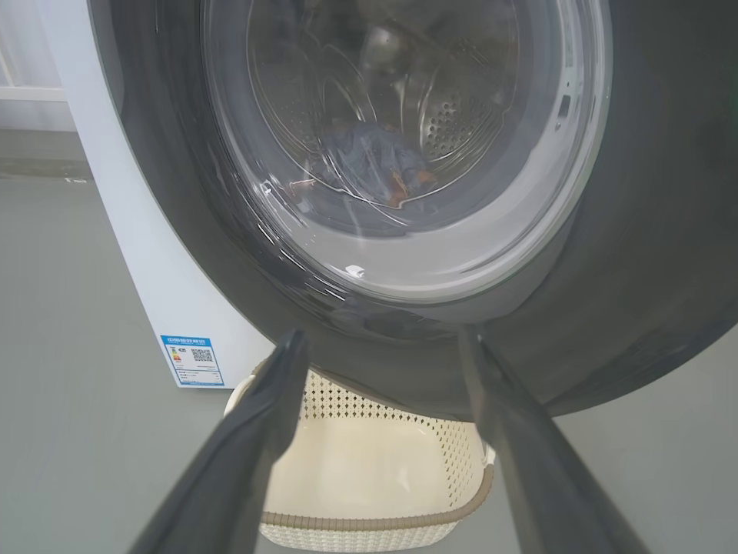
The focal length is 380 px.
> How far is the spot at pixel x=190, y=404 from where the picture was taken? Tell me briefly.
58.8 centimeters.
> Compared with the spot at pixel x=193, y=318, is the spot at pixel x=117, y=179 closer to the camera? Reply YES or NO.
YES
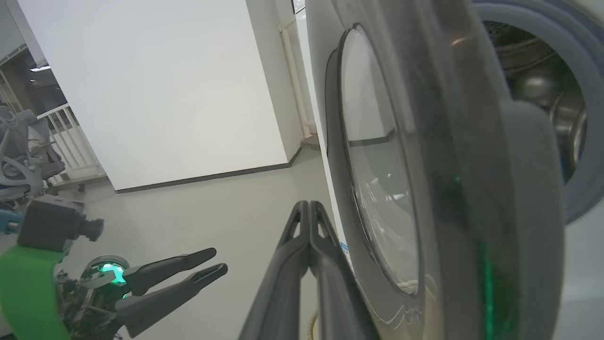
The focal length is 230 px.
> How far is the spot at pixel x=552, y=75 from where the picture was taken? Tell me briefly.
43.4 centimeters.
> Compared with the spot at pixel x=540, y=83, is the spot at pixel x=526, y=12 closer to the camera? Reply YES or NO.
YES
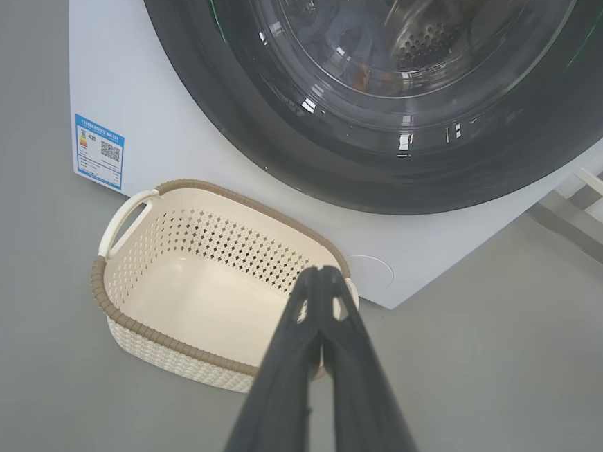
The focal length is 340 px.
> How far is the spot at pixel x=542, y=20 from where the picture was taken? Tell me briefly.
27.9 centimeters.
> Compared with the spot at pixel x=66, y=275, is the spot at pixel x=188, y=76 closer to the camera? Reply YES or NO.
YES
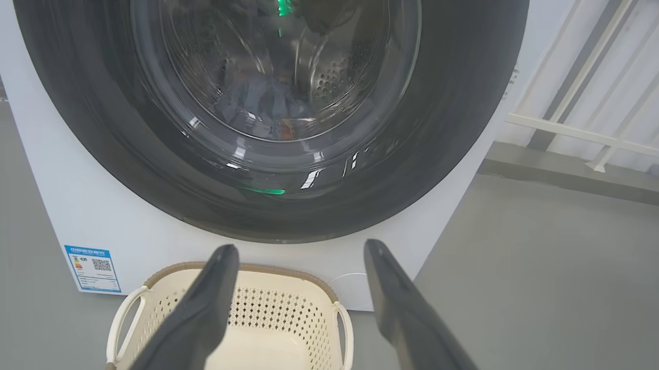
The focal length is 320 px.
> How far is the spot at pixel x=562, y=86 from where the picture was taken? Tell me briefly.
139.0 centimeters.
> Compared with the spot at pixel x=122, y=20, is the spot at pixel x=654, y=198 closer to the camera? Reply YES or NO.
NO
